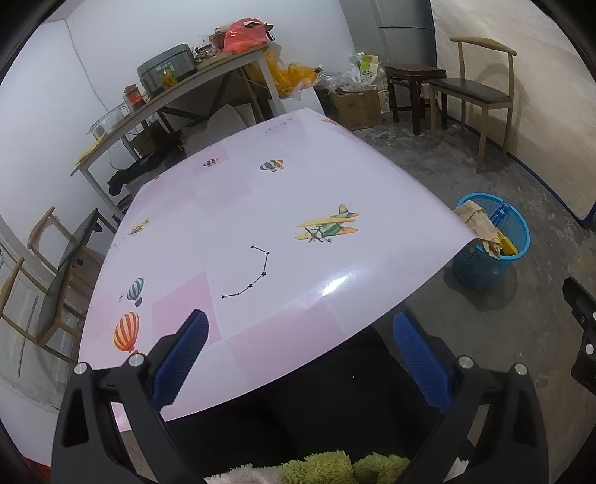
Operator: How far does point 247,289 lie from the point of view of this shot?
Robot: 221 mm.
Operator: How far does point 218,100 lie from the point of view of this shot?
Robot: 1485 mm.
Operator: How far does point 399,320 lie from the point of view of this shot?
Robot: 104 mm.
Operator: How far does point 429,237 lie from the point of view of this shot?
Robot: 194 mm.
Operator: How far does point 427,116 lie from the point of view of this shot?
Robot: 1324 mm.
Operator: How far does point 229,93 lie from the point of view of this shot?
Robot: 1457 mm.
